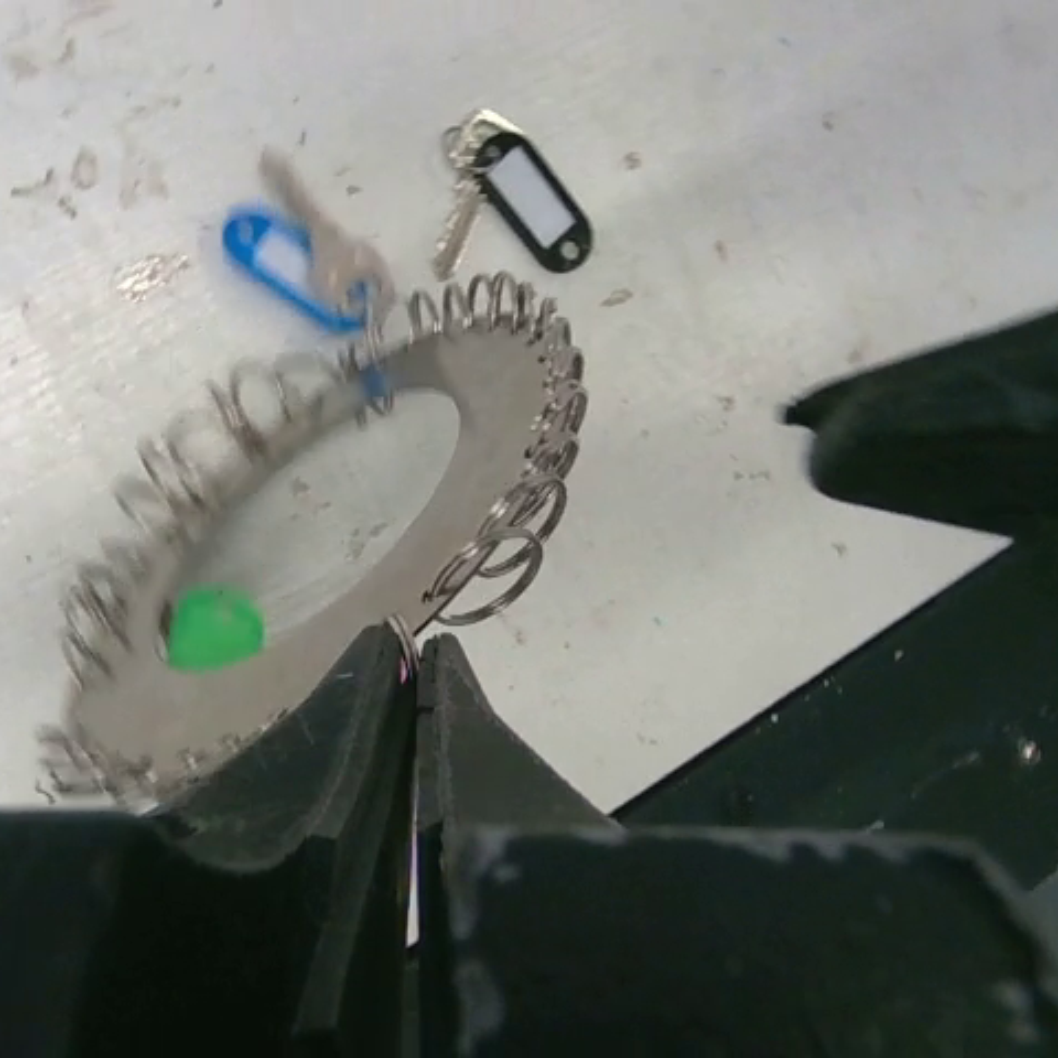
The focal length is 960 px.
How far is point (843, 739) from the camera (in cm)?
35.7
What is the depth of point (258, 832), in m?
0.073
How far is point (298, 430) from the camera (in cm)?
29.0
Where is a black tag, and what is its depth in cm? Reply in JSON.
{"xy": [525, 192], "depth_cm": 30.0}
